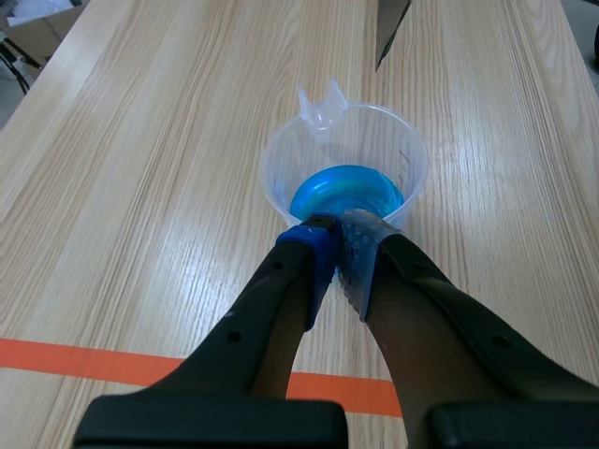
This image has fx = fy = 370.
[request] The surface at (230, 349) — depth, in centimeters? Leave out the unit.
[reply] 6.6
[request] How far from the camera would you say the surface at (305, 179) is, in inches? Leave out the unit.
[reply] 10.5
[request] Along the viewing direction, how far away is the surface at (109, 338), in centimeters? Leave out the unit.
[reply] 26.5
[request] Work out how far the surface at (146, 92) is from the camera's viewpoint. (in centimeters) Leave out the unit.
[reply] 40.8
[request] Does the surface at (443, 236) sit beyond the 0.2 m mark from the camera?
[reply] yes
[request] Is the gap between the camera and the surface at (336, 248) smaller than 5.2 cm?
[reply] no
